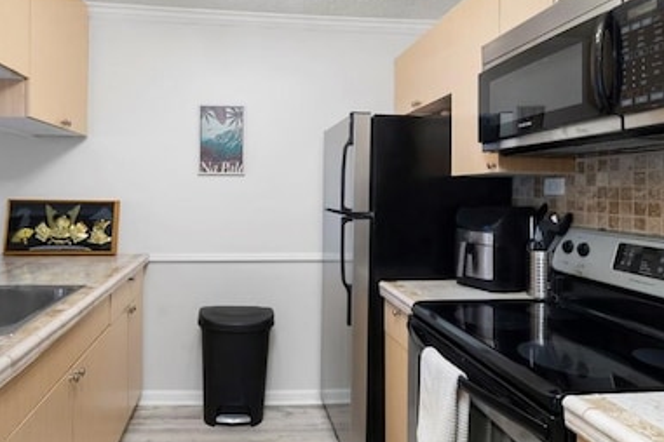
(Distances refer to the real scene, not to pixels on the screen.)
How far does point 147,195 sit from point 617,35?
2366mm

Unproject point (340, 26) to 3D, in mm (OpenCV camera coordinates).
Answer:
(40, -1217, 2812)

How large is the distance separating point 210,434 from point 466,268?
1.58m

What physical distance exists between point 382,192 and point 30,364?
57.4 inches

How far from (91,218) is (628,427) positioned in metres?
2.58

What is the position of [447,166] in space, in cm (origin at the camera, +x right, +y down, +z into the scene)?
(50, -26, 217)

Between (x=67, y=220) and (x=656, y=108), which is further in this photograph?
(x=67, y=220)

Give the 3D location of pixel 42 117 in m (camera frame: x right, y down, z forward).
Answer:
(-1.30, -0.46, 1.89)

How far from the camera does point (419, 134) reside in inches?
83.5

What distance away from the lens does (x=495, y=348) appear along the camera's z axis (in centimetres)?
128

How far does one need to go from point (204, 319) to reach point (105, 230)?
2.59 feet

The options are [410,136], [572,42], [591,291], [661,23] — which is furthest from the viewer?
[410,136]

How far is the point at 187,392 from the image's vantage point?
280 centimetres

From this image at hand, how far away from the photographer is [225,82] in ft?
8.84

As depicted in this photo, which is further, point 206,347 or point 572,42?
point 206,347

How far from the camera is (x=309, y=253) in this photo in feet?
9.49

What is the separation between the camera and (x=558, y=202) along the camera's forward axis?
2.04 metres

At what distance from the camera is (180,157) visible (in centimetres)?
268

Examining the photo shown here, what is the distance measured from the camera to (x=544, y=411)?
1036mm

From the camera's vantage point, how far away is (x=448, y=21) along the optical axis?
205 cm

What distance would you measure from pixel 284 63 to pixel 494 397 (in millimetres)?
2200

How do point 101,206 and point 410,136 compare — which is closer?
point 410,136

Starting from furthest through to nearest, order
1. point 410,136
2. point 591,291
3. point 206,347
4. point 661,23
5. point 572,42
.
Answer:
1. point 206,347
2. point 410,136
3. point 591,291
4. point 572,42
5. point 661,23
